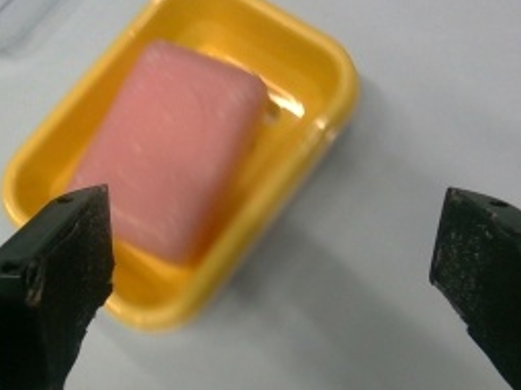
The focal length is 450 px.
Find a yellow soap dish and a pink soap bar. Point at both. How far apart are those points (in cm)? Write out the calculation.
Yellow soap dish: pixel (203, 15), depth: about 19.4 cm
Pink soap bar: pixel (166, 148), depth: about 16.0 cm
Offset in the image plane: about 6.3 cm
Depth offset = 19.4 - 16.0 = 3.4 cm
Straight-line distance = sqrt(offset in the image plane^2 + depth offset^2) = sqrt(6.3^2 + 3.4^2) = 7.2 cm
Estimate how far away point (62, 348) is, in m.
0.07
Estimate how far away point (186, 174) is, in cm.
15.7
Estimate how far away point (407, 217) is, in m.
0.18
